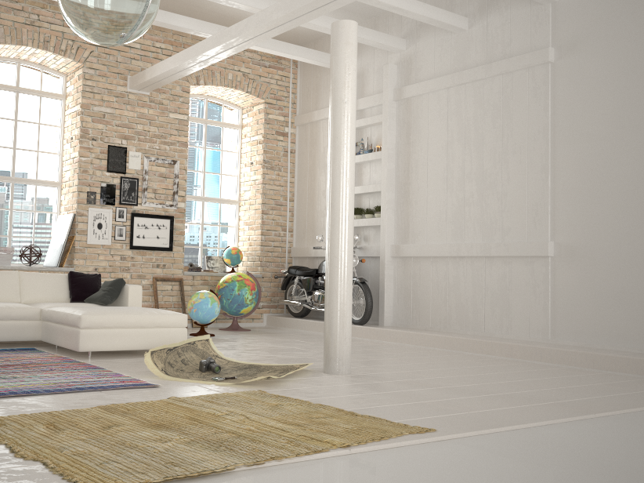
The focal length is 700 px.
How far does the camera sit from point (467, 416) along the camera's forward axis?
4513 mm

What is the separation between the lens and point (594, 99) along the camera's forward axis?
8.15 metres

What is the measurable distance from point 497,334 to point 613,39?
353 centimetres

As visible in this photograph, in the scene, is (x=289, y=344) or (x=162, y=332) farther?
(x=289, y=344)

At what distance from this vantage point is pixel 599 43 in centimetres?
813

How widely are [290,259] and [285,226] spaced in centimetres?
57

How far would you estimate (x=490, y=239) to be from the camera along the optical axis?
29.6 feet

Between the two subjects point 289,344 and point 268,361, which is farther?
point 289,344

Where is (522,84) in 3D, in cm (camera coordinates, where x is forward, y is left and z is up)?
(879, -237, 188)

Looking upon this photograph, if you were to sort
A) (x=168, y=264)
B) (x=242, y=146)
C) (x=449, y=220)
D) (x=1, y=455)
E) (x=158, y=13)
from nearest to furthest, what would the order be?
(x=1, y=455), (x=158, y=13), (x=449, y=220), (x=168, y=264), (x=242, y=146)

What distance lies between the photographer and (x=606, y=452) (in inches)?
152

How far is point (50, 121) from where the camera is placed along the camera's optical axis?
32.2ft

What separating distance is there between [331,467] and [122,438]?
1.02 meters

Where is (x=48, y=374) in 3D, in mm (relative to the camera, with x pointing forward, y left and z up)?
(5206, 2118, -1038)

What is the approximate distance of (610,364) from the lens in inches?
286

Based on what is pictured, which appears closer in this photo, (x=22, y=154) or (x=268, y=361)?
(x=268, y=361)

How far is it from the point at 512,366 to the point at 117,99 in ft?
20.8

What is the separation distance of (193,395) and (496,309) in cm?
516

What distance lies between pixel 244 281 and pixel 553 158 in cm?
442

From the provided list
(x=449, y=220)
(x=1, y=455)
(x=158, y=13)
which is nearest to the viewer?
(x=1, y=455)

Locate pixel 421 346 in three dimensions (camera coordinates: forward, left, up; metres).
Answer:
(9.00, -1.21, -1.30)

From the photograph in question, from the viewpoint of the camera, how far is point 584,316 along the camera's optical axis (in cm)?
811

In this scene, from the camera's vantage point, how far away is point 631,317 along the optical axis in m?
7.74
